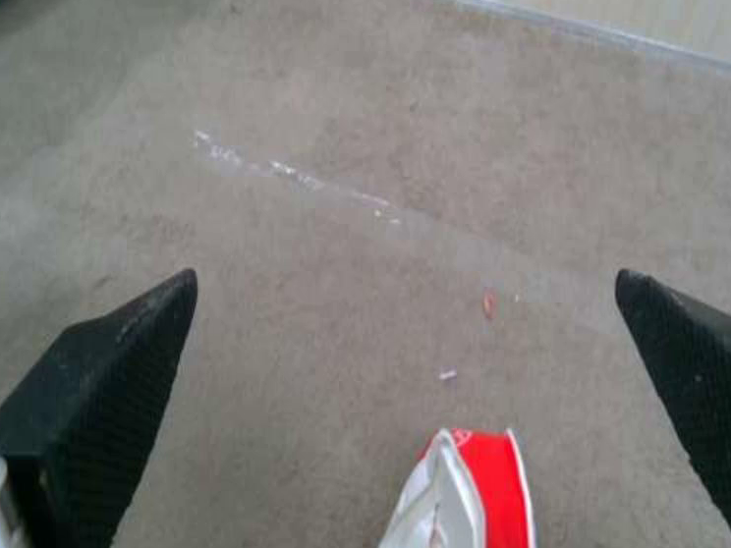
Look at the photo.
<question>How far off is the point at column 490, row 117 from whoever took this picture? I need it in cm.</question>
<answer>57.9 cm</answer>
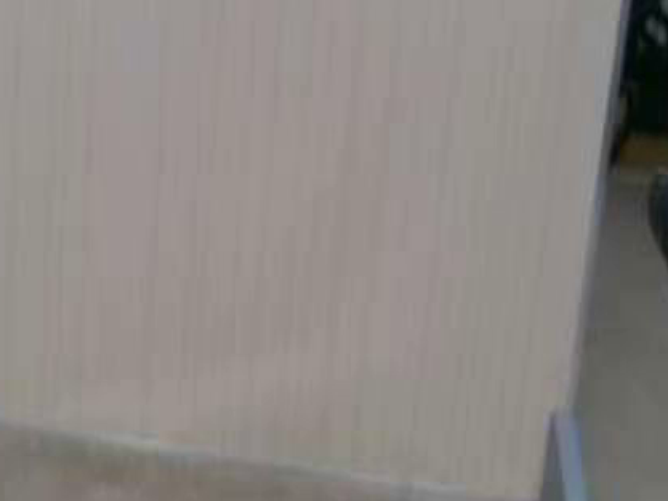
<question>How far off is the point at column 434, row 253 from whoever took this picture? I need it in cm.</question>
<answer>106.6 cm</answer>
